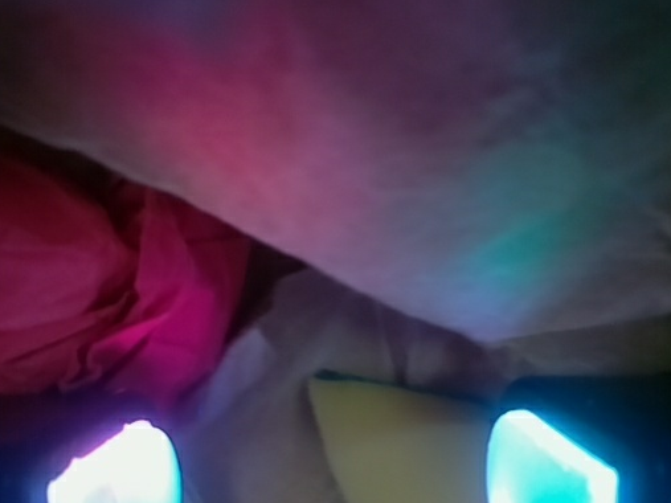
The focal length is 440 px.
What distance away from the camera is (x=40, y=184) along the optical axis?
2.12 inches

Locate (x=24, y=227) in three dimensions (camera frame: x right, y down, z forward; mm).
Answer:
(-38, -3, 51)

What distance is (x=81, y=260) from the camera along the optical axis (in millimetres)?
52

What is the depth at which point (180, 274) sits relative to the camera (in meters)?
0.061

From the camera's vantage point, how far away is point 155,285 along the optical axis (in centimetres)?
5.7

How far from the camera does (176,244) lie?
6.0cm

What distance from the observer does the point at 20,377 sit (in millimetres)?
55

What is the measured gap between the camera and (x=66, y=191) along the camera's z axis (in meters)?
0.055

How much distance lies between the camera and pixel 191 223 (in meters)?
0.064

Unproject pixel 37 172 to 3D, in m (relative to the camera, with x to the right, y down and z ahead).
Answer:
(-0.039, -0.010, 0.055)

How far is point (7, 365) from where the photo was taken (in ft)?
0.171
